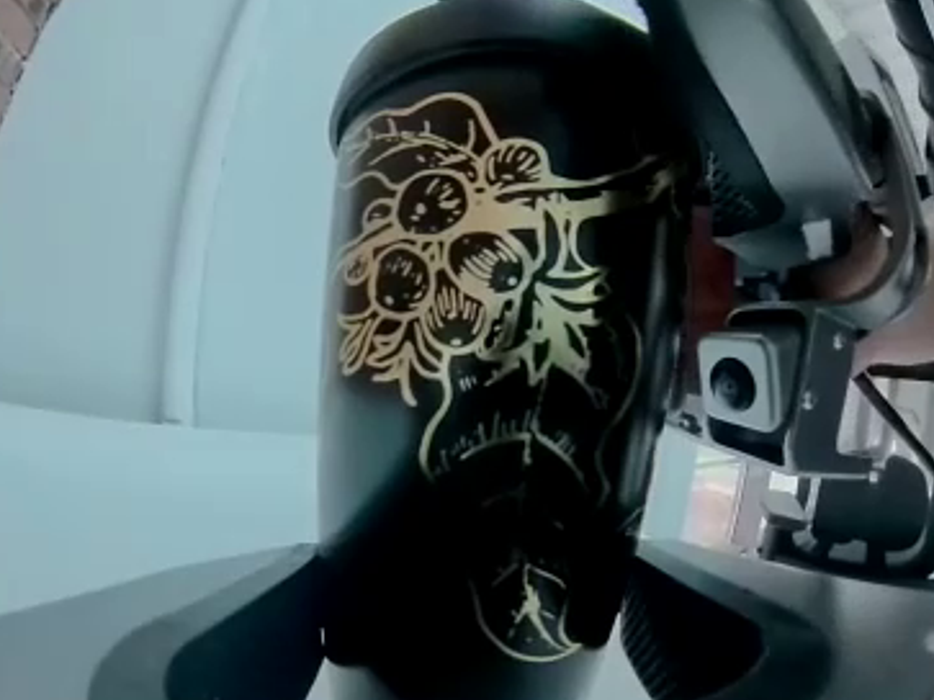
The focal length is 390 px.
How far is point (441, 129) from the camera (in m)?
0.073
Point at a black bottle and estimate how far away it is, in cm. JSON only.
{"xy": [515, 163], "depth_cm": 7.1}
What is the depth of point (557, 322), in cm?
7.3
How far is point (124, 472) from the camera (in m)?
0.368
